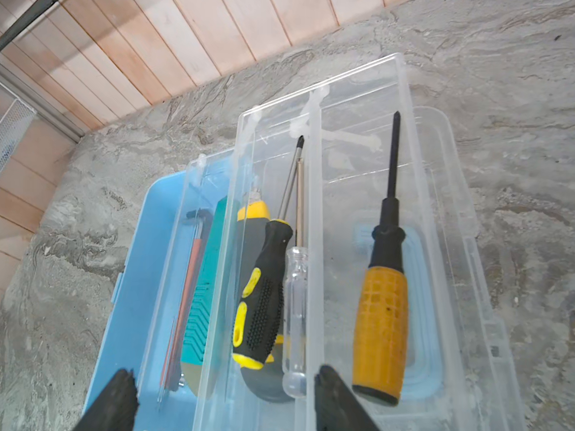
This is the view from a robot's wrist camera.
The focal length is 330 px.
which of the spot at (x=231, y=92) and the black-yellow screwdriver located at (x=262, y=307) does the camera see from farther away the spot at (x=231, y=92)
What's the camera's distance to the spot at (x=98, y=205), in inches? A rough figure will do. 23 inches
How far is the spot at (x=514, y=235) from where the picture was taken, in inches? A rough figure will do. 11 inches
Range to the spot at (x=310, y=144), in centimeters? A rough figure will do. 26 centimeters
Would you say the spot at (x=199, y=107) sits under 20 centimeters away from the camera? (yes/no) no
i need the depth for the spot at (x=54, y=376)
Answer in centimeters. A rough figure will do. 42 centimeters
